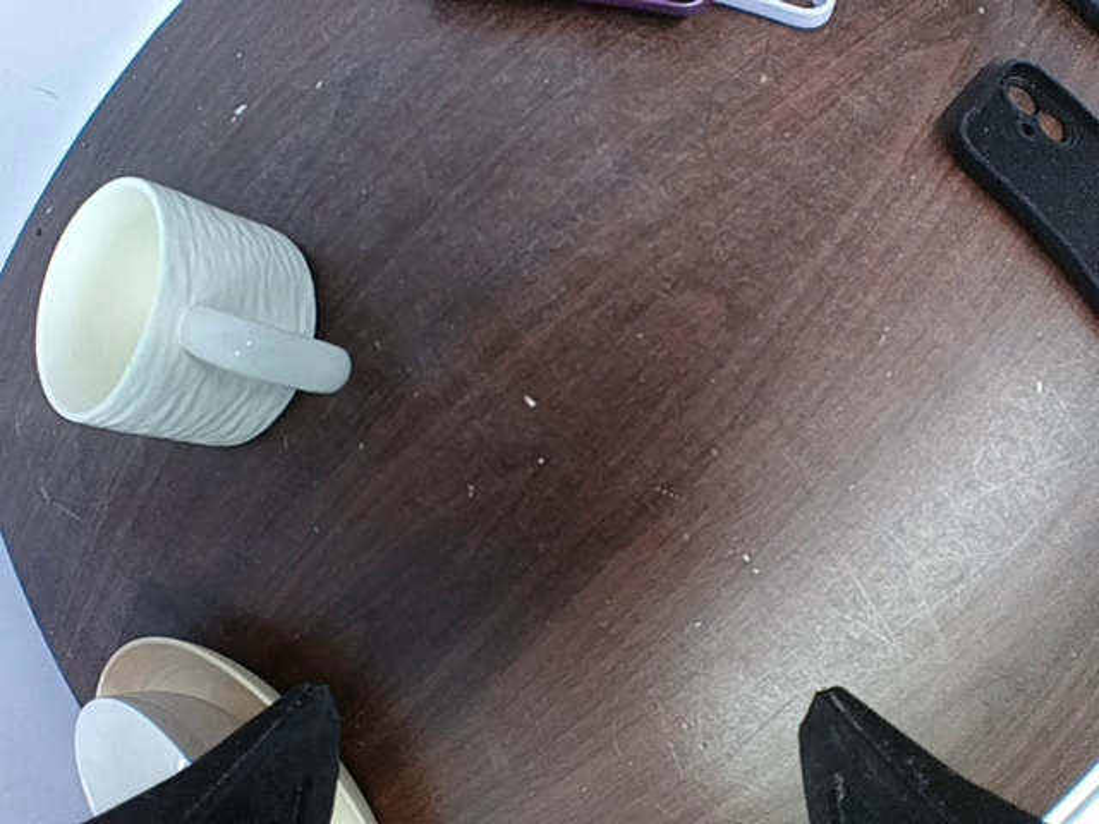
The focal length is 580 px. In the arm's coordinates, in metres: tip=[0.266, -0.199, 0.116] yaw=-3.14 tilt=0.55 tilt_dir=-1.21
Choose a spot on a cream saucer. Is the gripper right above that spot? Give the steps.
Cream saucer: at (150, 665)
Where the gripper would land: (633, 607)
Gap right in the image ≈ -0.220 m
Gap up in the image ≈ -0.050 m
Image right, in the arm's axes = (cos(yaw), sin(yaw)) = (cos(-3.14), sin(-3.14)) = (-1.000, -0.002)
Image up, in the arm's axes = (-sin(yaw), cos(yaw)) = (0.002, -1.000)
Move = gap right × image right + gap up × image up = -0.220 × (-1.000, -0.002) + (-0.050) × (0.002, -1.000) = (0.220, 0.050) m
Target = tip + move = (0.266, -0.199) + (0.220, 0.050) = (0.486, -0.149) m
Distance to move = √(0.220² + 0.050²) = 0.226 m
Lined up (within 0.02 m)? 0.226 ≥ 0.02, so no
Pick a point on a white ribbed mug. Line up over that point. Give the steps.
White ribbed mug: at (177, 304)
Where the gripper would land: (633, 607)
Gap right in the image ≈ -0.133 m
Gap up in the image ≈ 0.097 m
Image right, in the arm's axes = (cos(yaw), sin(yaw)) = (cos(-3.14), sin(-3.14)) = (-1.000, -0.002)
Image up, in the arm's axes = (-sin(yaw), cos(yaw)) = (0.002, -1.000)
Move = gap right × image right + gap up × image up = -0.133 × (-1.000, -0.002) + 0.097 × (0.002, -1.000) = (0.133, -0.097) m
Target = tip + move = (0.266, -0.199) + (0.133, -0.097) = (0.399, -0.296) m
Distance to move = √(0.133² + (-0.097)²) = 0.165 m
Lined up before moving (within 0.02 m)? 0.165 ≥ 0.02, so no
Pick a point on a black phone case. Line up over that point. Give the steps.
Black phone case: at (1008, 170)
Where the gripper would land: (633, 607)
Gap right in the image ≈ 0.155 m
Gap up in the image ≈ 0.160 m
Image right, in the arm's axes = (cos(yaw), sin(yaw)) = (cos(-3.14), sin(-3.14)) = (-1.000, -0.002)
Image up, in the arm's axes = (-sin(yaw), cos(yaw)) = (0.002, -1.000)
Move = gap right × image right + gap up × image up = 0.155 × (-1.000, -0.002) + 0.160 × (0.002, -1.000) = (-0.155, -0.160) m
Target = tip + move = (0.266, -0.199) + (-0.155, -0.160) = (0.111, -0.359) m
Distance to move = √((-0.155)² + (-0.160)²) = 0.223 m
Lined up before moving (within 0.02 m)? 0.223 ≥ 0.02, so no
